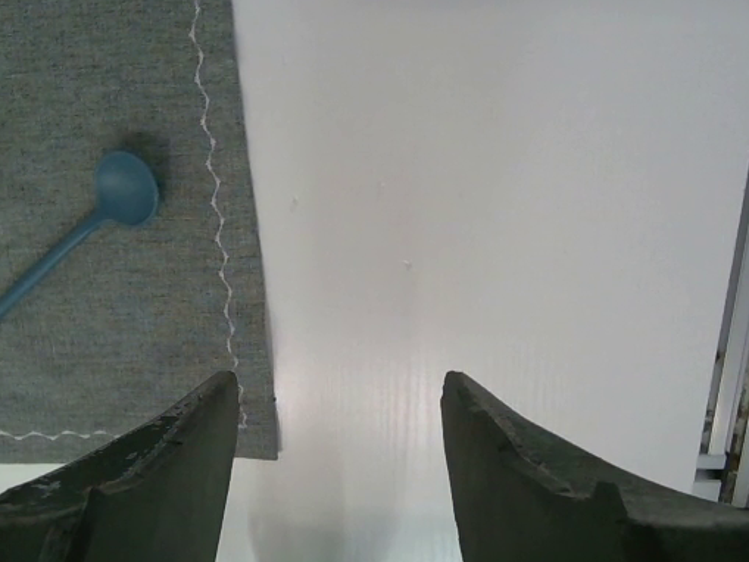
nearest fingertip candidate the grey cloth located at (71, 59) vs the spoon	spoon
